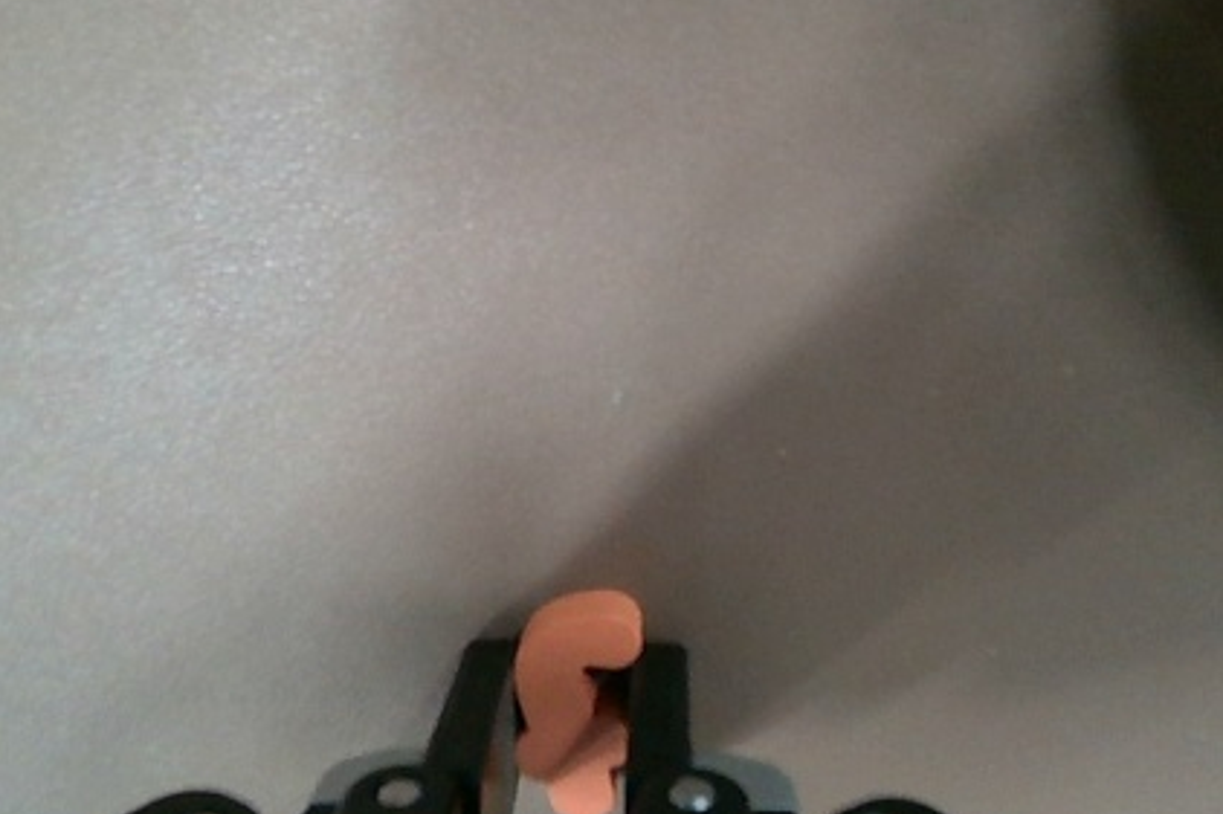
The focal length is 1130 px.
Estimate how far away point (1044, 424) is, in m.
0.15
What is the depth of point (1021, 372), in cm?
14.8
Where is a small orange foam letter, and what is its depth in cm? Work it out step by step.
Pixel: (575, 685)
Endpoints: (556, 809), (587, 591)
Span in pixels = sqrt((587 - 556)**2 + (809 - 591)**2) = 220 px
Actual span ~ 2.9 cm
Distance from the camera = focal length * actual span / span in pixels = 1130 * 2.9 / 220 = 14.9 cm
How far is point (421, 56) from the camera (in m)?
0.14
